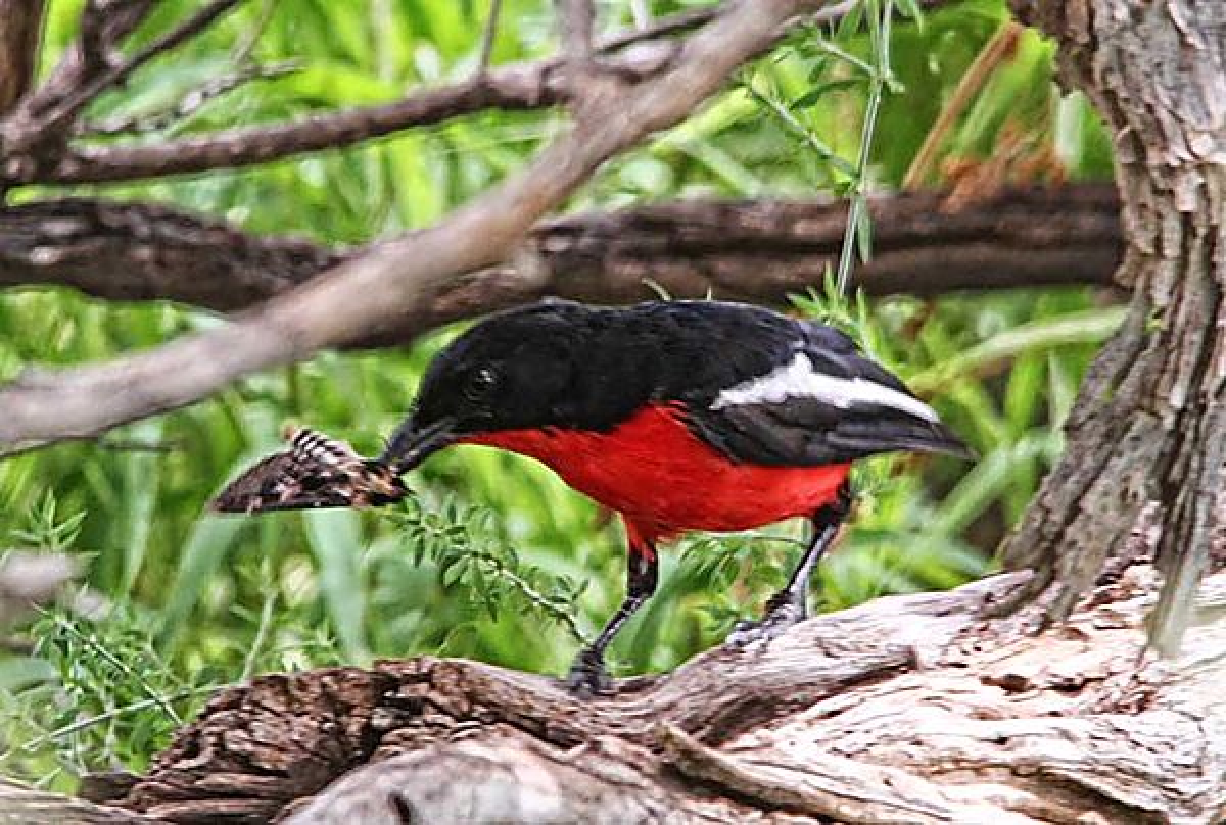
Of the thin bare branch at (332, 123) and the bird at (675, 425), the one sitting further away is the thin bare branch.
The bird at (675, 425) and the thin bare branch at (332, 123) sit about 38.3 centimetres from each other.
